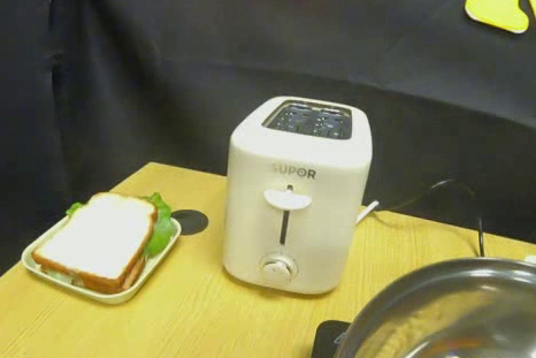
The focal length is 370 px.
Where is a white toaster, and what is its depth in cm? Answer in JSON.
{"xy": [300, 142], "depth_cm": 28.0}
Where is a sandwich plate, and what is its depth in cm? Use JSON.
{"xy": [60, 280], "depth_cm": 27.9}
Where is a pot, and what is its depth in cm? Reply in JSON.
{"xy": [469, 309], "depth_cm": 22.5}
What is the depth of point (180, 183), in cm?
51.5
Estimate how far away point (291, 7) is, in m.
0.469
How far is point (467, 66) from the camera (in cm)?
48.5
